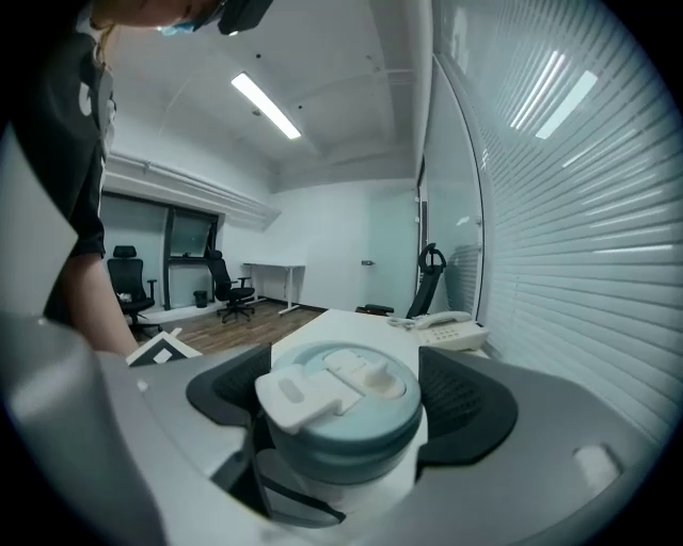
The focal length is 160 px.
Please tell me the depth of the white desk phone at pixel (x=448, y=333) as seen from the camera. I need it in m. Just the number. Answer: 0.414
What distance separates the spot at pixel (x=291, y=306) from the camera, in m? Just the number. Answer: 3.041
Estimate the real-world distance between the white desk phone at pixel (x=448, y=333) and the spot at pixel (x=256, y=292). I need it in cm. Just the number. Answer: 366.2
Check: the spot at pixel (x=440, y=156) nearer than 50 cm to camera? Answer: No
